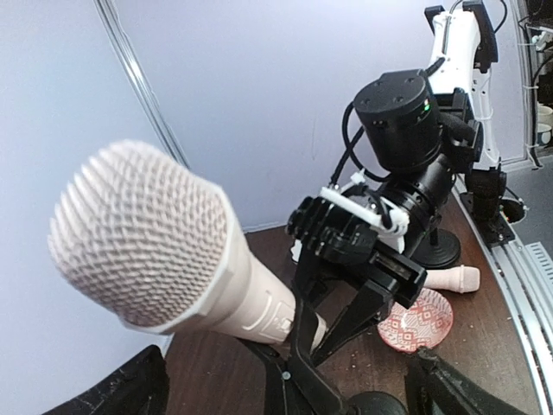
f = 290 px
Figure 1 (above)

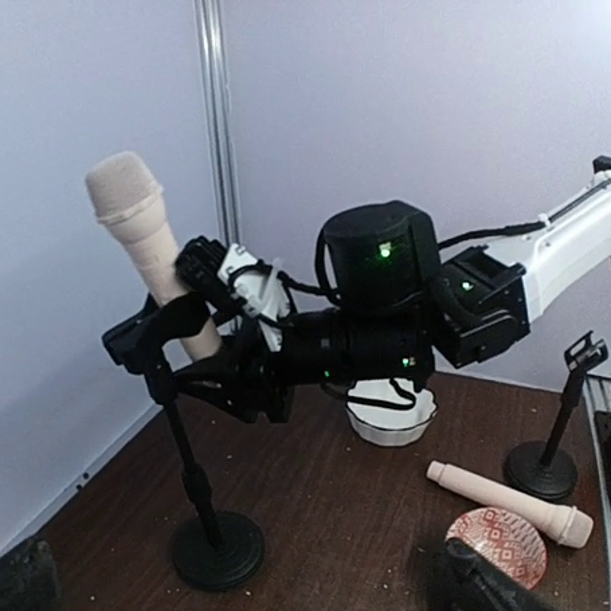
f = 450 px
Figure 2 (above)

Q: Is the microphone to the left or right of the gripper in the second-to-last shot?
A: left
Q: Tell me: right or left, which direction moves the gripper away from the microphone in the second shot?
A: right
